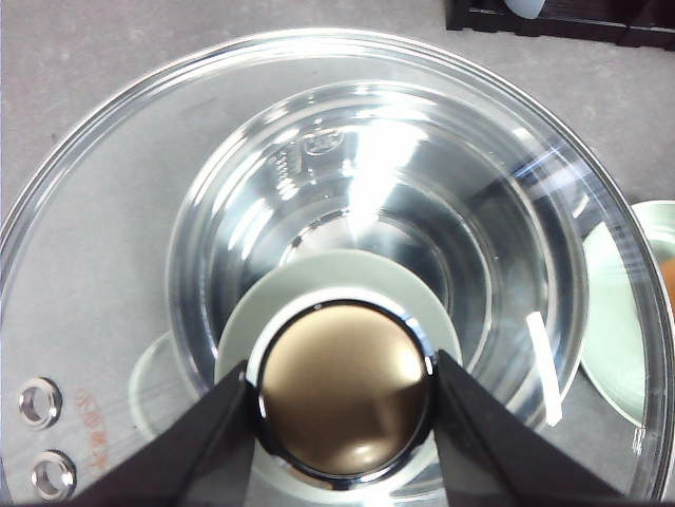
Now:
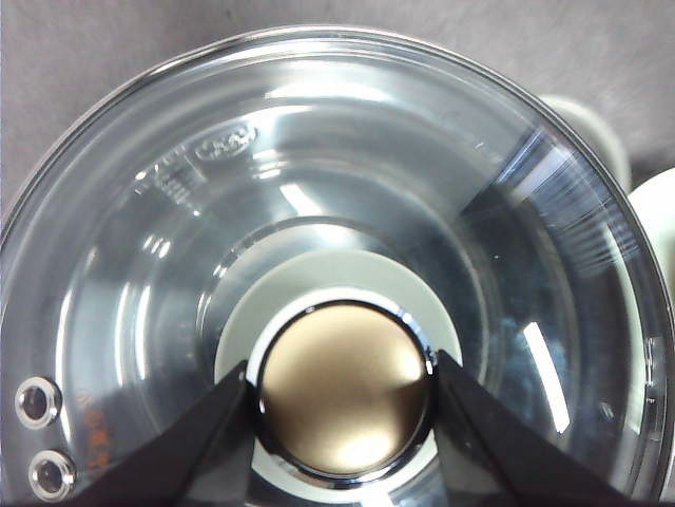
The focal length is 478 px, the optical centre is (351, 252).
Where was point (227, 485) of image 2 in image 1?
on the gripper
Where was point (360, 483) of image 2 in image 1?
moved
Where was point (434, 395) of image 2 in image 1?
on the gripper
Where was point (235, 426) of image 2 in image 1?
on the gripper
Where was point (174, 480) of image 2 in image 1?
on the gripper
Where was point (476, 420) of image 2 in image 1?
on the gripper
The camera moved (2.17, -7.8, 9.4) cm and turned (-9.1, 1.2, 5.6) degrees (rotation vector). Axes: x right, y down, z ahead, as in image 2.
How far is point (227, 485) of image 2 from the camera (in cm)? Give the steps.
Same point in image 1: it moves with the camera, so can't triangulate
Depth by eye ≈ 8.9 cm
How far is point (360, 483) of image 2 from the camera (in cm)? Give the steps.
Same point in image 1: it moved, so can't triangulate
Depth by eye ≈ 11.0 cm
